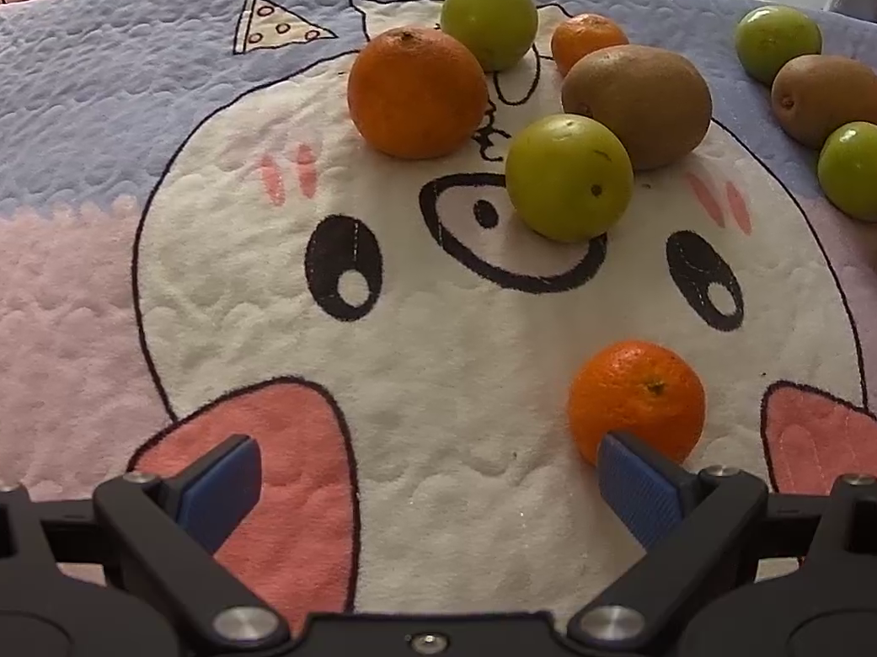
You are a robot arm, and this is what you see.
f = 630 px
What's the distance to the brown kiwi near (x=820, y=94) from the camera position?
~0.256 m.
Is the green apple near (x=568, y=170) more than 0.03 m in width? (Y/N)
Y.
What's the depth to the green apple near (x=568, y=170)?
~0.211 m.
